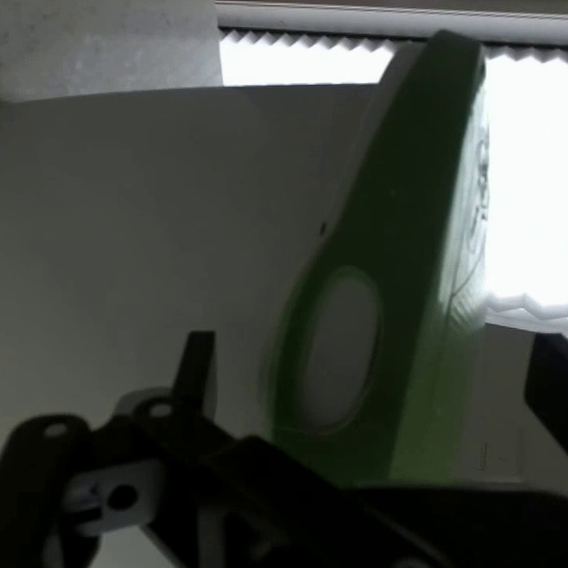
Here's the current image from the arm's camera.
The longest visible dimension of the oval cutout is 0.042 m.
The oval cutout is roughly 0.017 m across.
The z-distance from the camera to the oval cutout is 0.158 m.
